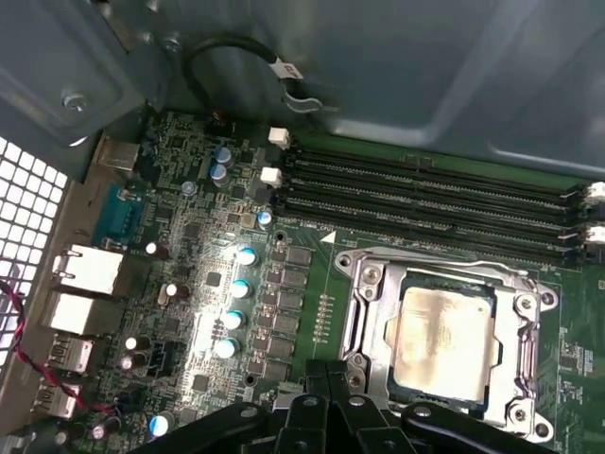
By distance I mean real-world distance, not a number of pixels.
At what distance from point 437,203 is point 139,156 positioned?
5.54 inches

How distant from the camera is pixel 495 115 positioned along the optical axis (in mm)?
154

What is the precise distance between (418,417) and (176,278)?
4.75 inches

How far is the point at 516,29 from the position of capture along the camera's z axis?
11.3 cm

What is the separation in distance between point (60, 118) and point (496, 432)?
0.533ft

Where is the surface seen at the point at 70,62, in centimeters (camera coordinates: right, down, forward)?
(-7.0, -5.2, 11.4)

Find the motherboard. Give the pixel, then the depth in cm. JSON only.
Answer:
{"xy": [217, 284], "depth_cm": 17.5}

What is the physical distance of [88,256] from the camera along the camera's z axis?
0.151m

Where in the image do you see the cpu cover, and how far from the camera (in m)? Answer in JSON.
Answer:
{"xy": [363, 312], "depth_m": 0.167}

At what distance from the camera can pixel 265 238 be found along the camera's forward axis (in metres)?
0.180

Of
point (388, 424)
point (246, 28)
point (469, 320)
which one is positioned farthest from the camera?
point (469, 320)

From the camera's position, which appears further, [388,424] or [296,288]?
[296,288]

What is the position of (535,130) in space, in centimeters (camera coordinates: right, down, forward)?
(10.0, -4.3, 15.8)

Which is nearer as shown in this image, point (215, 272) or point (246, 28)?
point (246, 28)

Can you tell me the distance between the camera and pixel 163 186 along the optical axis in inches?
7.41

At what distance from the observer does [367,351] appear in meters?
0.162

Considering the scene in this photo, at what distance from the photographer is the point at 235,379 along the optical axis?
166 millimetres

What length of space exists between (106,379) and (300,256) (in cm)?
10.1

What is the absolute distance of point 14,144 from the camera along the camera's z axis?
4.83 inches
